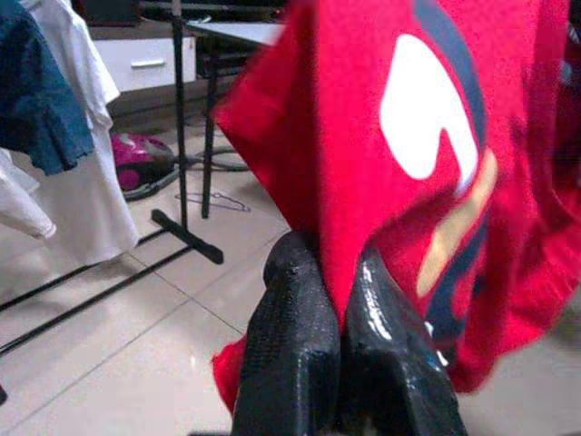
Operator: Tell me: point column 79, row 25 or point column 427, row 51, which is nearer the camera?
Robot: point column 427, row 51
Operator: Could you estimate how far point column 369, row 313 is from the camera?
Robot: about 6.2 cm
Operator: How far apart are point column 36, row 59 and point column 427, row 51 in real space, point to point?
Robot: about 77.7 cm
Operator: What depth does the camera see point column 428, row 134 at?
Robot: about 9.8 cm
Operator: which one closer to camera, point column 36, row 59 or point column 387, row 195?
Robot: point column 387, row 195
Operator: What is the depth value of point column 356, row 147?
Robot: about 7.3 cm
